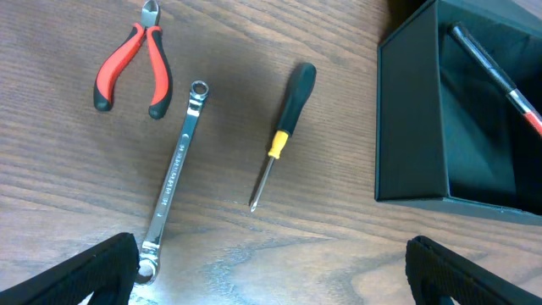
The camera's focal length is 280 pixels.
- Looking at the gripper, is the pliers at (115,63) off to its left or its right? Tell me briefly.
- Hmm, left.
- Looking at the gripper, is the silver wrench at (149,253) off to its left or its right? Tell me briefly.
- Hmm, left.
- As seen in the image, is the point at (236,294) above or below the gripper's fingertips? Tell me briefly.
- In the image, the point at (236,294) is below the gripper's fingertips.
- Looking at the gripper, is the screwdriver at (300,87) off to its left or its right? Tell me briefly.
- Hmm, right.
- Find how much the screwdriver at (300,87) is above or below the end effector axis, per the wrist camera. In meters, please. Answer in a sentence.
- Offset is 0.014 m up.
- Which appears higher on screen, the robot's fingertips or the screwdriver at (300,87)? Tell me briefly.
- The screwdriver at (300,87) is higher in the photo.
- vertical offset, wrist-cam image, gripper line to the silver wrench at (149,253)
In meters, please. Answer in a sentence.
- Go 0.085 m down.
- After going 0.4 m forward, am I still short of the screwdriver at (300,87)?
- No
